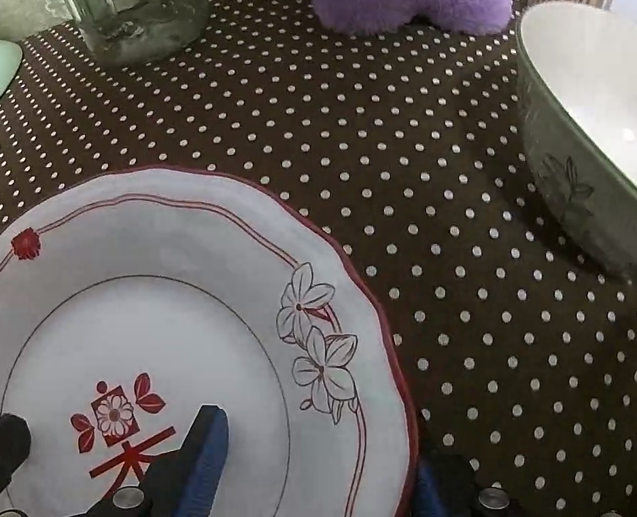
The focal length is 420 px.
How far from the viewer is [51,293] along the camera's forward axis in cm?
13.2

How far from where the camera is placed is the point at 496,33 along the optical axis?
21.8 centimetres

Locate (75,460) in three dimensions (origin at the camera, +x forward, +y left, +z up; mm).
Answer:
(112, 83, -66)

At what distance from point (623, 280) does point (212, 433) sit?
16.6 cm

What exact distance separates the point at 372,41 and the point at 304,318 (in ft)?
0.58

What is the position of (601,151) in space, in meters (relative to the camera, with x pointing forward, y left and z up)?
(0.084, -0.069, 0.029)

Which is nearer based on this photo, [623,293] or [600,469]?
[600,469]

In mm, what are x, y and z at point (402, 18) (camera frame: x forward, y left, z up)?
(208, -47, 138)

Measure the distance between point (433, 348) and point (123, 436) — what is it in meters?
0.11

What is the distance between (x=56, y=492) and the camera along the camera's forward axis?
4.12 inches

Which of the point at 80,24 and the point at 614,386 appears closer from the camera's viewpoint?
the point at 614,386

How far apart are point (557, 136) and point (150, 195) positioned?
12.5 centimetres

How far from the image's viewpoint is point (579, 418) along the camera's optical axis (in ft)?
0.39

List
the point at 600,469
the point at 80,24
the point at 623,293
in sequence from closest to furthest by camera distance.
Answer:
the point at 600,469 → the point at 623,293 → the point at 80,24

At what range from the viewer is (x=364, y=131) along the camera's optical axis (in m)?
0.18

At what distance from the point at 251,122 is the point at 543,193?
0.421 feet

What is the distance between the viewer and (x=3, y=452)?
94 millimetres

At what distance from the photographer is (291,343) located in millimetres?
115

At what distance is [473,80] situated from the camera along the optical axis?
19.8 centimetres

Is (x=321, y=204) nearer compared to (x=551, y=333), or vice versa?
(x=551, y=333)

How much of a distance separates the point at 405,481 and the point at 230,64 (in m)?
0.21

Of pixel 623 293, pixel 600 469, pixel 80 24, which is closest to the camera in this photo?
pixel 600 469

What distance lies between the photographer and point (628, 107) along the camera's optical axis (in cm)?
13.5
